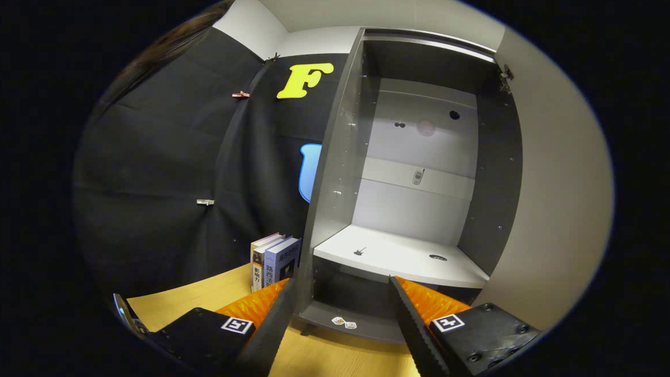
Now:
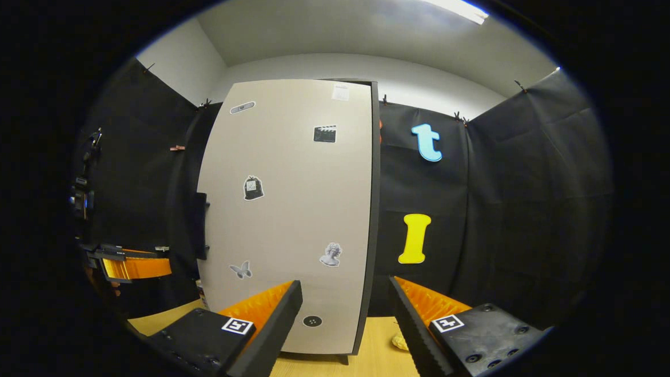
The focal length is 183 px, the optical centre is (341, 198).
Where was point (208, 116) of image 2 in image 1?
[279, 66]
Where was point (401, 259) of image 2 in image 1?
hidden
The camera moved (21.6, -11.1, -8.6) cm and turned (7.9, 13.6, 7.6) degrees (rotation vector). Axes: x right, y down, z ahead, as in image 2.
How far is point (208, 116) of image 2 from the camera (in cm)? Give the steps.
Same point in image 1: (279, 66)
Lens distortion: too large to triangulate
Estimated depth ≈ 88.7 cm
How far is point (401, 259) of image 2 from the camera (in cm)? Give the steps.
Same point in image 1: hidden, so can't triangulate
Estimated depth ≈ 83.6 cm
